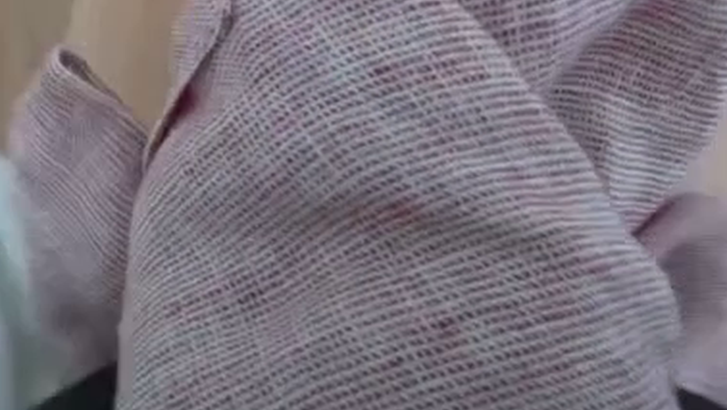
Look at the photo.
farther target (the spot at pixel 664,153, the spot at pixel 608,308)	the spot at pixel 664,153
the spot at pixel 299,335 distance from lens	60 millimetres
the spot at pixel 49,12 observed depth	94 millimetres
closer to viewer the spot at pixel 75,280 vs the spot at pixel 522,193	the spot at pixel 522,193
